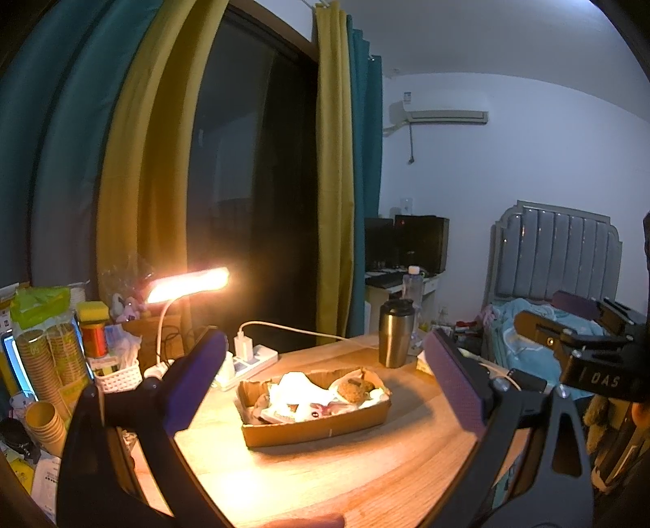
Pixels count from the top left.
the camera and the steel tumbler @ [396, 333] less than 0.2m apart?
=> Nope
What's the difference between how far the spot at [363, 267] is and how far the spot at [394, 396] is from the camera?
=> About 0.841m further away.
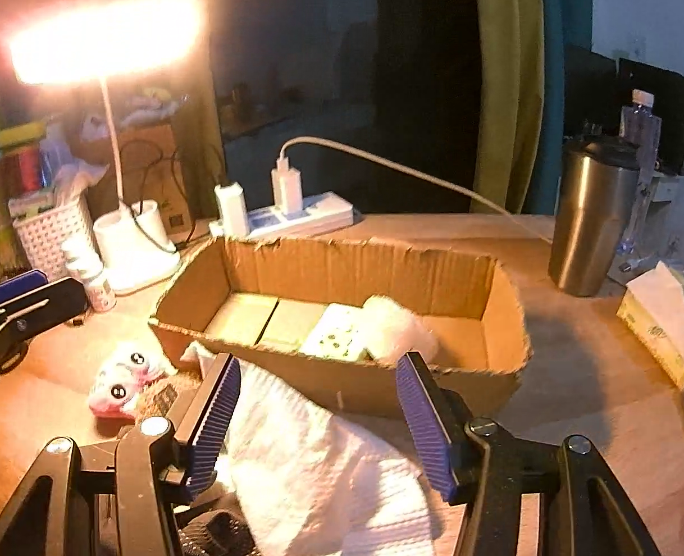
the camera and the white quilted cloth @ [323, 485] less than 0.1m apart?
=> Nope
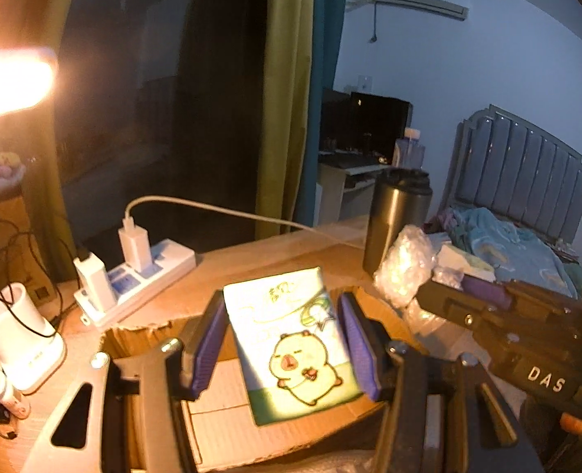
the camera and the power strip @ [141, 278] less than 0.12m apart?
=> Nope
